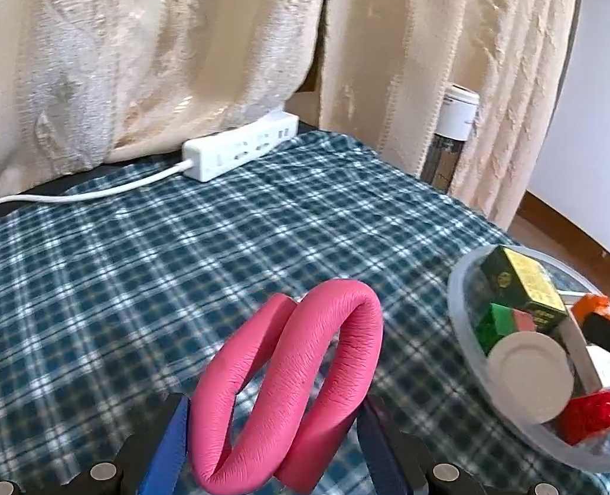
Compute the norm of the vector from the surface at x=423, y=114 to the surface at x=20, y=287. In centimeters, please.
Around 59.8 cm, point to point.

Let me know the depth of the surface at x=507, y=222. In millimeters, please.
Around 1397 mm.

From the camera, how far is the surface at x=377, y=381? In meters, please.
The depth is 0.213 m.

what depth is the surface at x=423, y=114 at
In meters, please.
Somewhere near 0.561 m.

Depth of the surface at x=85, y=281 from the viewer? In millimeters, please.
Depth: 248 mm.

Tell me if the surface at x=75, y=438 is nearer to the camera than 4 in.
Nope.

